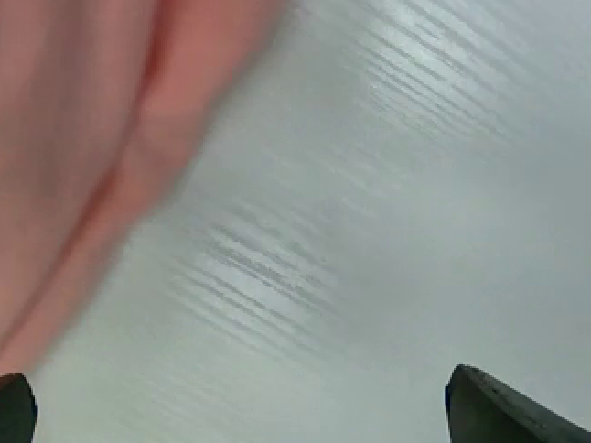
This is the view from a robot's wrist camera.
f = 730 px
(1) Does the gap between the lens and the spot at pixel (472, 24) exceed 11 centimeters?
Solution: Yes
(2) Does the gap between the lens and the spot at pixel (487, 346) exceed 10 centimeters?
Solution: Yes
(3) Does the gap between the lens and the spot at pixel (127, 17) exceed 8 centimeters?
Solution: Yes
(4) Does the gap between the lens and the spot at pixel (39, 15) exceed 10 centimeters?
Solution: Yes
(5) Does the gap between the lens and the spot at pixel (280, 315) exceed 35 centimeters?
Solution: No
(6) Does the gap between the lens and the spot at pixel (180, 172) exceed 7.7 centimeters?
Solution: Yes
